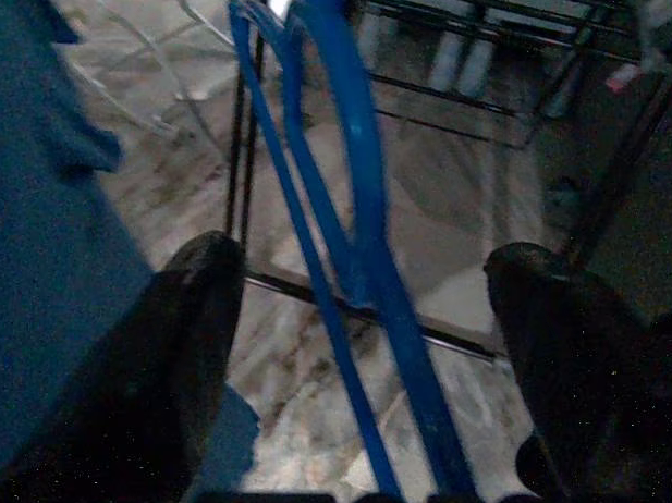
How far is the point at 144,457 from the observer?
6.1 centimetres

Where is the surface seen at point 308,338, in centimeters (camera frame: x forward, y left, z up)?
(83.3, 5.2, -16.2)

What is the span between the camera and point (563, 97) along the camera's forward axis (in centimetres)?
109.2

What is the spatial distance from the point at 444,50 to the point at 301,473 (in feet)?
3.404

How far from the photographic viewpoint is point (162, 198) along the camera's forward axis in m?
0.988

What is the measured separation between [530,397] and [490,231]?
93.1 cm

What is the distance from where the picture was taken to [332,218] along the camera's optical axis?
0.451 feet

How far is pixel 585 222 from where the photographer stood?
0.619 meters

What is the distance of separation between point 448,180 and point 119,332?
103.5 centimetres

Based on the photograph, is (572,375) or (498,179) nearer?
(572,375)

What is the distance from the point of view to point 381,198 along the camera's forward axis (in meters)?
0.090

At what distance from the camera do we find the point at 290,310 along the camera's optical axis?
859 millimetres

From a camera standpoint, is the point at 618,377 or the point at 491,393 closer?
the point at 618,377

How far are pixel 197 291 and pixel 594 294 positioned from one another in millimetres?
65

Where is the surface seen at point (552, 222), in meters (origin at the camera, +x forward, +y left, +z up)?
(0.972, -0.478, 0.064)

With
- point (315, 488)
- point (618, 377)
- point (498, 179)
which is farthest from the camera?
point (498, 179)

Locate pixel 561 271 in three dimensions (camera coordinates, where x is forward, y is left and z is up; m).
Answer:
(0.080, -0.041, -0.004)

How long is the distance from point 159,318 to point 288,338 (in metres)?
0.782

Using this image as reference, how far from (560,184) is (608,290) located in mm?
1059

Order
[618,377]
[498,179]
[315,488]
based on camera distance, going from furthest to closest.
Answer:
1. [498,179]
2. [315,488]
3. [618,377]

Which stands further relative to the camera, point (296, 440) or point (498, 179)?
point (498, 179)

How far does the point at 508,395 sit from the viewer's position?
0.784m

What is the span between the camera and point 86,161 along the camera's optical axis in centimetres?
20.6
